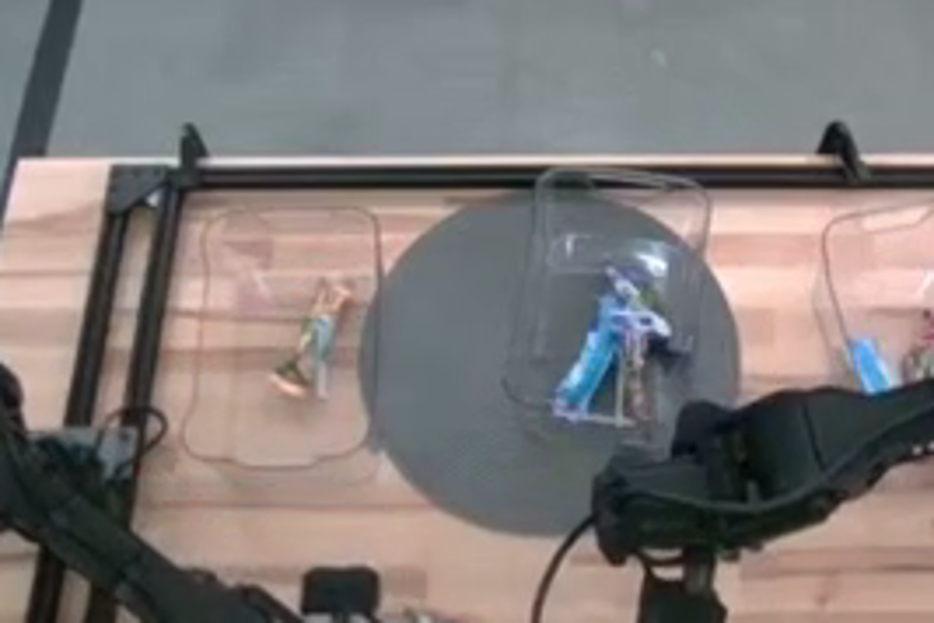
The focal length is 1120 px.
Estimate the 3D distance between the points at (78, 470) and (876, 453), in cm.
62.6
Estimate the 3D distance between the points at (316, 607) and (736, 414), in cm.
41.9
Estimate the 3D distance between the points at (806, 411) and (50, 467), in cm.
45.2
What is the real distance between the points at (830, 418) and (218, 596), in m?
0.41
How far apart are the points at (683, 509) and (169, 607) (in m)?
0.34
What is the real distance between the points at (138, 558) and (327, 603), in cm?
24.2
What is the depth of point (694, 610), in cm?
79.3
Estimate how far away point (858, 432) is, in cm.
65.8
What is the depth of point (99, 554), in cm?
68.7
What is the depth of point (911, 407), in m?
0.66
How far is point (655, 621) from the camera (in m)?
0.78
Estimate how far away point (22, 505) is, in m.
0.66
